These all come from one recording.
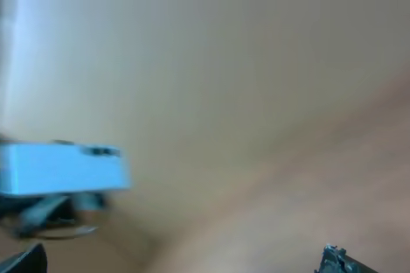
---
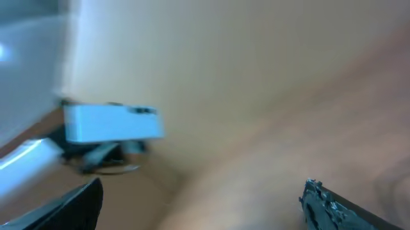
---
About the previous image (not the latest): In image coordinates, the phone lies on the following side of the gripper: left.
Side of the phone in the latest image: left.
